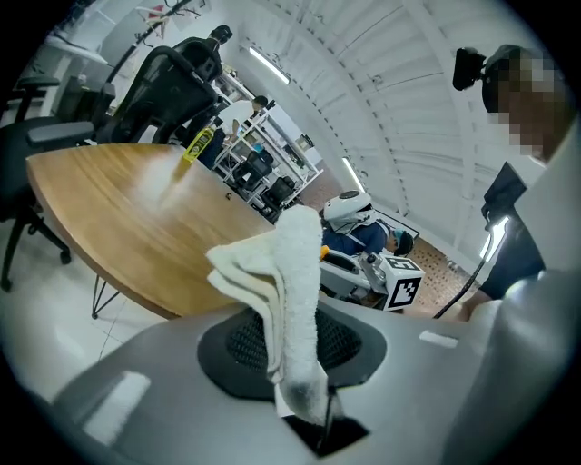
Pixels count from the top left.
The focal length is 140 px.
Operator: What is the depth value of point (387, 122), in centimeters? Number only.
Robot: 163.6
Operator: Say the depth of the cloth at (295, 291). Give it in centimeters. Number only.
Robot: 8.1
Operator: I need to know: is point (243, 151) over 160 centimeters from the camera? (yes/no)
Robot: yes
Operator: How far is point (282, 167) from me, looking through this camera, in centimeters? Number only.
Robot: 393.7
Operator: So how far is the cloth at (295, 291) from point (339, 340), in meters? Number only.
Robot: 0.039
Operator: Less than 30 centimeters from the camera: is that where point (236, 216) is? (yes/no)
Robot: no
